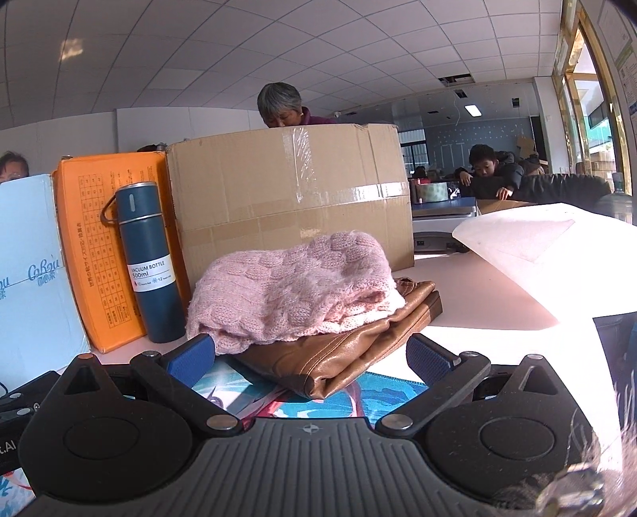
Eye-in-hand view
<question>Given 23 cm, is the taped cardboard box at (291, 198) nearer the camera than that?
A. No
B. Yes</question>
<answer>A. No</answer>
<question>From this vantage point, how far off is the spot at (60, 204)?
A. 51 cm
B. 30 cm</question>
<answer>B. 30 cm</answer>
<question>Tell me how far into the scene the folded pink knit sweater at (294, 286) sits, measured from the camera.
A. 55 cm
B. 193 cm
C. 103 cm
D. 30 cm</question>
<answer>D. 30 cm</answer>
<question>Are the camera and the folded brown leather garment at (342, 354) separated by more than 40 cm?
A. Yes
B. No</question>
<answer>B. No</answer>
<question>depth of the spot at (327, 46)
A. 273 cm
B. 1266 cm
C. 2727 cm
D. 587 cm</question>
<answer>A. 273 cm</answer>
<question>Taking 600 cm as the threshold, is the spot at (457, 81) beyond it from the camera?
A. No
B. Yes</question>
<answer>A. No</answer>
<question>How far does the spot at (510, 343) lie from the point of view of this shot?
A. 23 cm
B. 11 cm
C. 5 cm</question>
<answer>A. 23 cm</answer>
